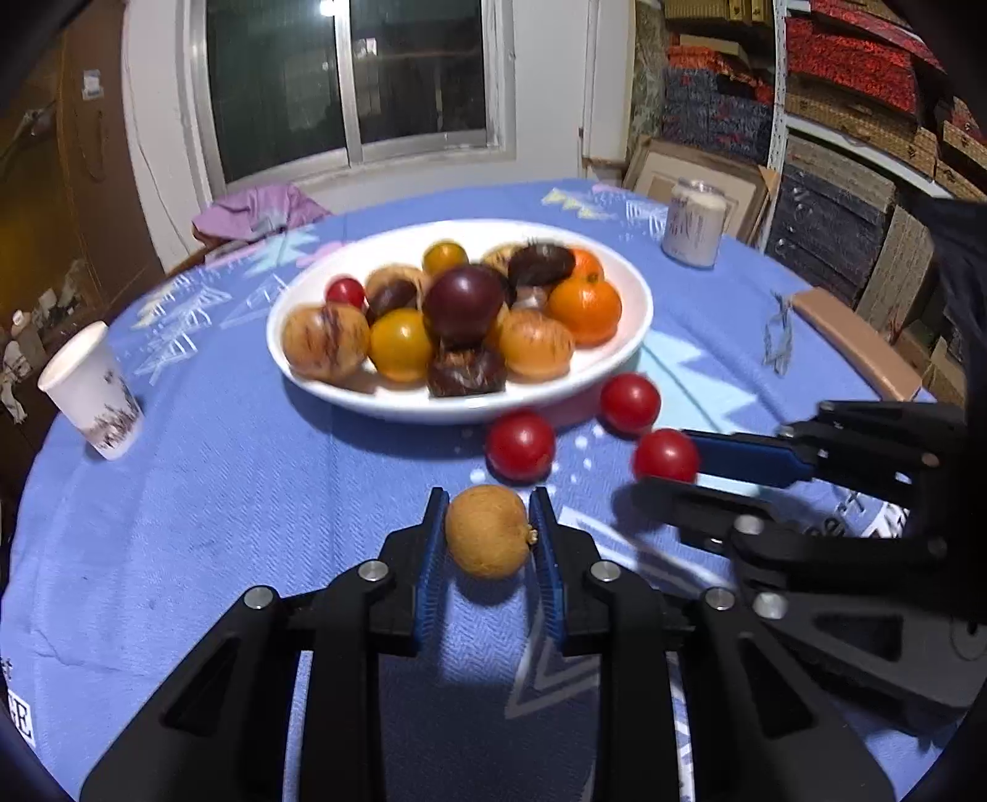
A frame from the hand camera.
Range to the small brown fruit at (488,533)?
9.9 cm.
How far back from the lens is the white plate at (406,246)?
31.8 cm.
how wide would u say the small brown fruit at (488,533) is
2.4 cm.
